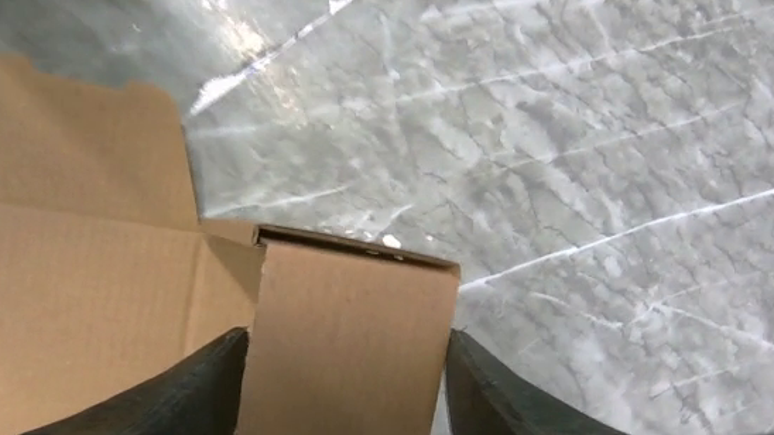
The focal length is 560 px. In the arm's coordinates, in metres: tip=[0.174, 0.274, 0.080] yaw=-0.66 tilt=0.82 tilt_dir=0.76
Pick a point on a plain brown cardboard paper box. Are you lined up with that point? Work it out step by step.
Plain brown cardboard paper box: pixel (64, 270)
Going straight down, the gripper lands at: (344, 342)
Gap right in the picture: about -0.093 m
Gap up in the picture: about 0.017 m
Picture right, in the arm's axes = (cos(yaw), sin(yaw)) = (cos(-0.66), sin(-0.66)) = (0.790, -0.613)
Picture up, in the arm's axes = (-sin(yaw), cos(yaw)) = (0.613, 0.790)
Move = gap right * picture right + gap up * picture up = -0.093 * (0.790, -0.613) + 0.017 * (0.613, 0.790) = (-0.063, 0.070) m
Goal = tip + move = (0.174, 0.274) + (-0.063, 0.070) = (0.111, 0.344) m
Distance to move = sqrt((-0.063)^2 + 0.070^2) = 0.094 m
Lined up (within 0.02 m)? 0.094 >= 0.02, so no
